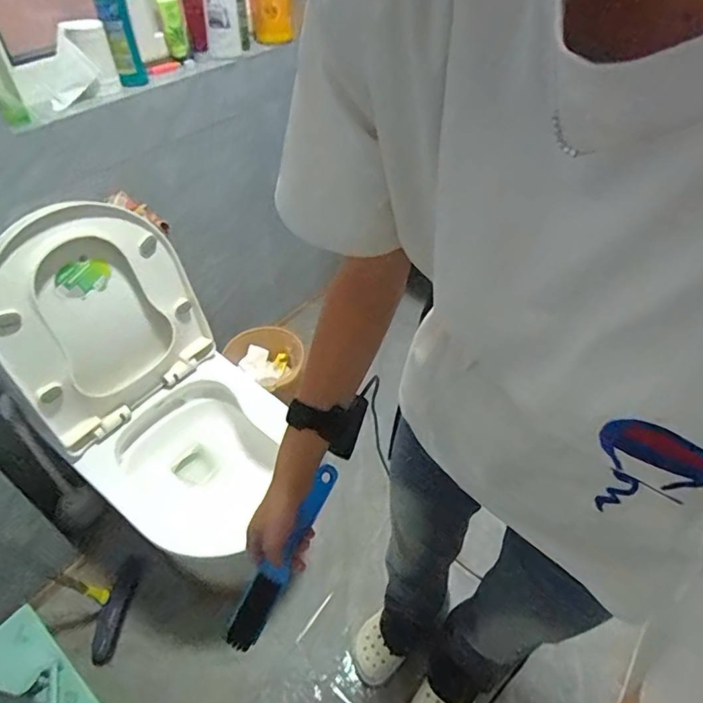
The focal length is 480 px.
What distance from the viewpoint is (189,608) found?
1172 millimetres

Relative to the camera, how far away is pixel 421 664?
1112mm

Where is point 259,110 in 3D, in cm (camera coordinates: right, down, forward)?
(-25.1, -65.5, 130.7)

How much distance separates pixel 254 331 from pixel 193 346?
0.376m

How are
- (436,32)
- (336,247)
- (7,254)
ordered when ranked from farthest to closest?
(7,254)
(336,247)
(436,32)

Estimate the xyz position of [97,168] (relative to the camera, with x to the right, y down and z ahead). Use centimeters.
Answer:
(-55.1, -39.7, 103.2)

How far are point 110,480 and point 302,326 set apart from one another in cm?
90.7

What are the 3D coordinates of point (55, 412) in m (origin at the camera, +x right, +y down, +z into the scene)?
(-0.574, 0.118, 0.922)

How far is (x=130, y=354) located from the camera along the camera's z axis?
101.4cm

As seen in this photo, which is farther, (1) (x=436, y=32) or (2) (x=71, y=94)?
(2) (x=71, y=94)

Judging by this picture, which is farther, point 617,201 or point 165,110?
point 165,110

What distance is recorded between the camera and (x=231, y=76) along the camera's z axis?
4.033 ft

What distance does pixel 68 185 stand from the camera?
985 millimetres

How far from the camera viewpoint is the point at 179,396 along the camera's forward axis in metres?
1.166

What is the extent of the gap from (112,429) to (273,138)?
2.898 feet

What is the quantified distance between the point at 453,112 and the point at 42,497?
1.276 meters

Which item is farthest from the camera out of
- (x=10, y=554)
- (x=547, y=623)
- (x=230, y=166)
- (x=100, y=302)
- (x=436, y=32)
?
(x=230, y=166)

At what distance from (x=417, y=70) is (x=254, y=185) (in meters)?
1.200

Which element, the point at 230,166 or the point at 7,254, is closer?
the point at 7,254

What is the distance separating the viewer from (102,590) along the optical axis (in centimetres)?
111.0

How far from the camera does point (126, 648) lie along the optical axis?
1.084 meters

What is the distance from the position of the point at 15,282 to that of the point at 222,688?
95.0 cm

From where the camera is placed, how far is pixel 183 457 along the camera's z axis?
48.14 inches
